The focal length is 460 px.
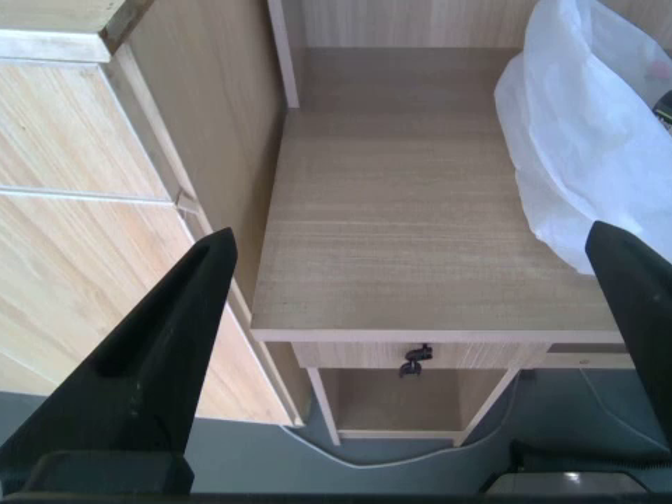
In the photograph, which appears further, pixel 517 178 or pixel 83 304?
pixel 83 304

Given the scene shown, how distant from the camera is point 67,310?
1.943ft

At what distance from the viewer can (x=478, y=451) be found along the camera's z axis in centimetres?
98.0

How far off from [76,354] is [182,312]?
2.464 feet

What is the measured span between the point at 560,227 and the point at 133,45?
37.2 centimetres

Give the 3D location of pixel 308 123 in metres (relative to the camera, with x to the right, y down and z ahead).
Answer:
(-0.035, -0.157, 0.585)

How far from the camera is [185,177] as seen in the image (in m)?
0.379

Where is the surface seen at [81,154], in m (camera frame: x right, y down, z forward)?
(-0.183, -0.070, 0.349)

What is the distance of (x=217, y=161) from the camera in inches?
17.25

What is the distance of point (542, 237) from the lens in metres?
0.441

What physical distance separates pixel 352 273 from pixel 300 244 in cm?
6.4

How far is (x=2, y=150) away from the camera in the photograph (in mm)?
359

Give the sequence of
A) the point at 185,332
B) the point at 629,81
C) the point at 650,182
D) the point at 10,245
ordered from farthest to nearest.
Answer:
the point at 629,81 > the point at 10,245 > the point at 650,182 > the point at 185,332

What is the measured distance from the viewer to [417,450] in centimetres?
98.8

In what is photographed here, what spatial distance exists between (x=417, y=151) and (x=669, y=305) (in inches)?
18.81

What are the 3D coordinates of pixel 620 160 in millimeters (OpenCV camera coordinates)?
(249, -81, 399)

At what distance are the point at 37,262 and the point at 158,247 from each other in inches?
6.12

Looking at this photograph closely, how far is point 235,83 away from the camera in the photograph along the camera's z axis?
18.36 inches

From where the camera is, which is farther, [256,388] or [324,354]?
[256,388]

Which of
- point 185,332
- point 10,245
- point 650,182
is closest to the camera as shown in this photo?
point 185,332

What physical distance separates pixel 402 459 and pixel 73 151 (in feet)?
2.877

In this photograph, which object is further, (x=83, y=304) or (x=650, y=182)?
(x=83, y=304)

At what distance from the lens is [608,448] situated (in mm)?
966
